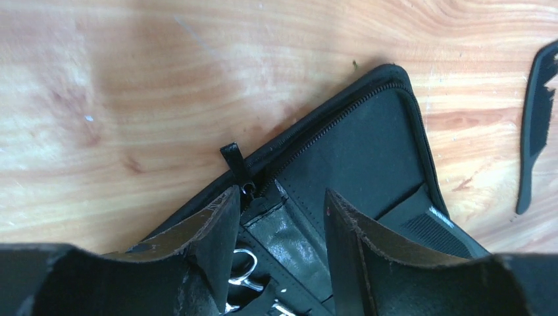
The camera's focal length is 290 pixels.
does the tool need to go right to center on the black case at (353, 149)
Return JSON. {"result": true}
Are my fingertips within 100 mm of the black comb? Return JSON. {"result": false}
